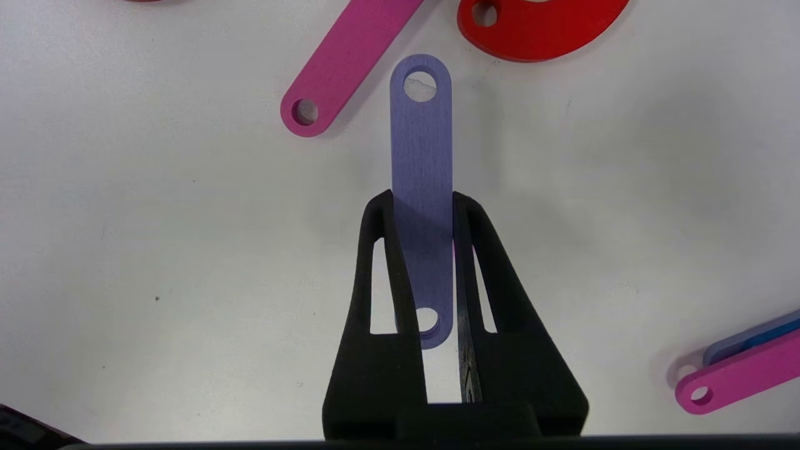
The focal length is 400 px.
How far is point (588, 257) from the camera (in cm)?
16.5
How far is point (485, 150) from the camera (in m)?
0.152
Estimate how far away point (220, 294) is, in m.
0.164
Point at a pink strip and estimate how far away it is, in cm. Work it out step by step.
Position in the image: (373, 19)
Edges: (323, 40), (367, 73)
Apparent span = sqrt((367 - 323)^2 + (73 - 40)^2) = 55 px
Real span ≈ 1.8 cm
Depth = focal length * real span / apparent span = 400 * 1.8 / 55 = 13.1 cm
